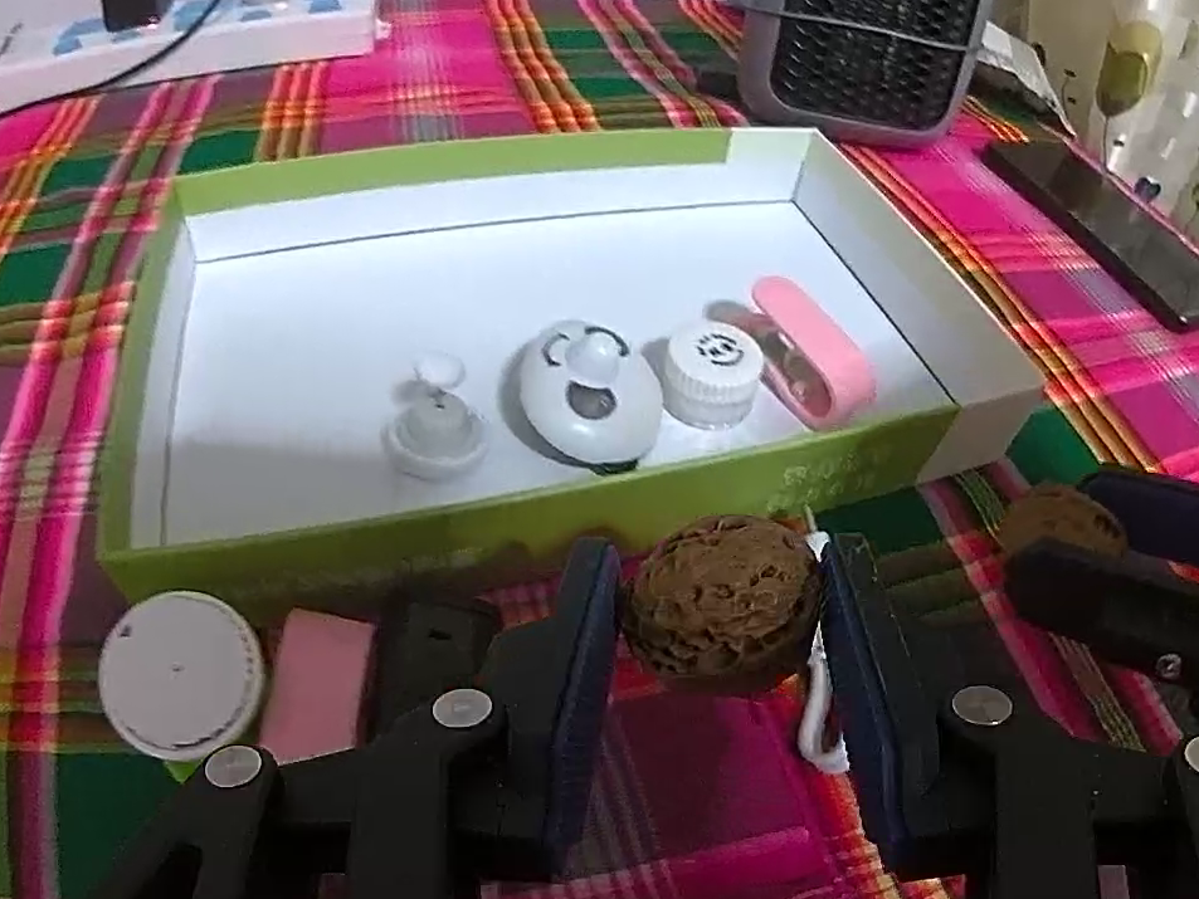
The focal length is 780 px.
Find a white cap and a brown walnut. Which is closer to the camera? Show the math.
White cap: at (712, 374), depth ~ 21.0 cm
Brown walnut: at (722, 609), depth ~ 10.7 cm
Comparison: 10.7 < 21.0
Closer: brown walnut
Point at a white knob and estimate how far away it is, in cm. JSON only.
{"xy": [433, 431], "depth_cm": 17.8}
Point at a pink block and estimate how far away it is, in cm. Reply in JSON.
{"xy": [317, 680], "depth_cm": 12.2}
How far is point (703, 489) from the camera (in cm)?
17.1
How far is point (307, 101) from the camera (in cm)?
32.5
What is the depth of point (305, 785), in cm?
6.6
